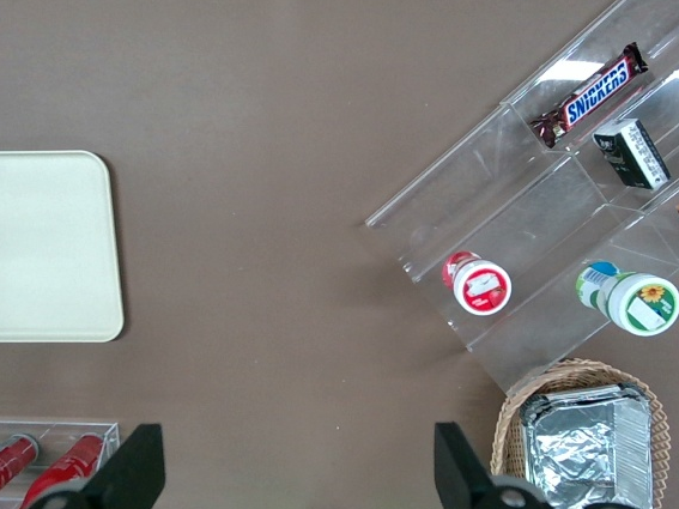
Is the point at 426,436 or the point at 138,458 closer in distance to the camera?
the point at 138,458

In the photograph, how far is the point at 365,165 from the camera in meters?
0.589

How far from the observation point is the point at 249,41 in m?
0.562

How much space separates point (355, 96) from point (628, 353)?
1.613 feet

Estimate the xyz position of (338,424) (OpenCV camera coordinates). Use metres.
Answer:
(-0.002, 0.237, 0.655)

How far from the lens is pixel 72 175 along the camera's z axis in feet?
1.941

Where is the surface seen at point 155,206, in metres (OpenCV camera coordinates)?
(-0.234, -0.061, 0.601)

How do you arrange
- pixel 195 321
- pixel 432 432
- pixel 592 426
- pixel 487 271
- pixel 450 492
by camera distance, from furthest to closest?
pixel 432 432, pixel 195 321, pixel 592 426, pixel 487 271, pixel 450 492

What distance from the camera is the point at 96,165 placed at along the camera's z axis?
58.7cm

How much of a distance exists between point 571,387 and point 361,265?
298 millimetres

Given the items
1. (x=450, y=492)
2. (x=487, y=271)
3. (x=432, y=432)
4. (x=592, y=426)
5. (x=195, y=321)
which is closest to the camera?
(x=450, y=492)

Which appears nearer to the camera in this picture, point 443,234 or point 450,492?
point 450,492

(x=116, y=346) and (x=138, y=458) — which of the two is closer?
(x=138, y=458)

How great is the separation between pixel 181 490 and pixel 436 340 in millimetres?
429

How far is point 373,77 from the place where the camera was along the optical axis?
1.865 feet

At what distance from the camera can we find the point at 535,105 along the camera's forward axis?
1.863 feet

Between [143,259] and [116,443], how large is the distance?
0.294 metres

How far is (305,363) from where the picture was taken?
638mm

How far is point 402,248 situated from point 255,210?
19.3 cm

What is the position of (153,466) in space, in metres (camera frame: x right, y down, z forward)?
(-0.051, 0.058, 0.130)

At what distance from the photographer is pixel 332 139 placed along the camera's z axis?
583 mm

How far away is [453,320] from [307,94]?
1.105 ft

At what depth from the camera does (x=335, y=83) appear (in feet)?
1.871
